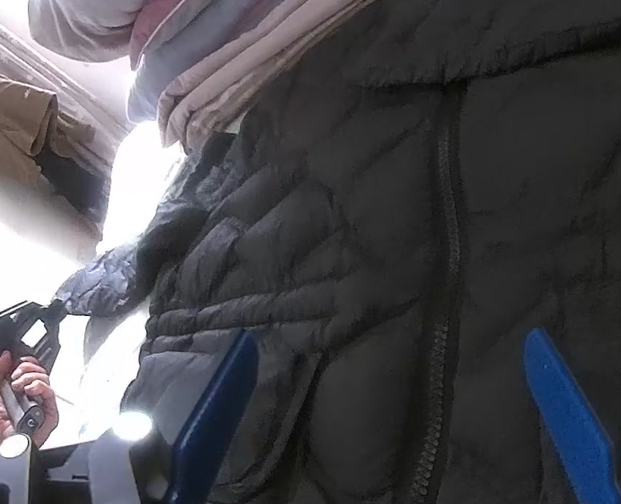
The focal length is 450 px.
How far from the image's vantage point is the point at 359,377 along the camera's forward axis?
0.696ft

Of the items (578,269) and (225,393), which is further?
(578,269)

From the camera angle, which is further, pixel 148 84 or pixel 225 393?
pixel 148 84

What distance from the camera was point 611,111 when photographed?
0.166 m

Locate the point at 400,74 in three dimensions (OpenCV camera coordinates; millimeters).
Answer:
(62, -128, 302)

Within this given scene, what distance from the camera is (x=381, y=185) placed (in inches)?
10.57

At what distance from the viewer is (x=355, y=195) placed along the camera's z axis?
11.06 inches

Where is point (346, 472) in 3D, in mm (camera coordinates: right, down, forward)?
(12, 100, 188)

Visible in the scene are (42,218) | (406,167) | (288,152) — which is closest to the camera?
(406,167)

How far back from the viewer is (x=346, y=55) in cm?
39.8

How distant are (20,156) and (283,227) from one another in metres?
2.193

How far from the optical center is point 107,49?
64.5 centimetres

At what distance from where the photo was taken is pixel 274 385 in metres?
0.240

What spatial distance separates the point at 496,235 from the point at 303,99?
0.280 meters

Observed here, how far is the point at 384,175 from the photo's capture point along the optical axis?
0.271 metres

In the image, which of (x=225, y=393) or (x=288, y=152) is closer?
(x=225, y=393)

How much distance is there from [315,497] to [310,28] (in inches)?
20.84

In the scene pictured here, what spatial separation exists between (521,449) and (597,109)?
15.6 centimetres

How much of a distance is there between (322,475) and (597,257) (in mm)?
153

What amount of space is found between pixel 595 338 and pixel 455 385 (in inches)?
2.43

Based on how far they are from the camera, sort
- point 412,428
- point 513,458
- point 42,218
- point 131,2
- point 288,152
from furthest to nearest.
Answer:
point 42,218, point 131,2, point 288,152, point 412,428, point 513,458

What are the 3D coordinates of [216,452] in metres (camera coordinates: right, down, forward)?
(-0.022, 0.044, 0.093)

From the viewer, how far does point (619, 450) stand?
61 mm
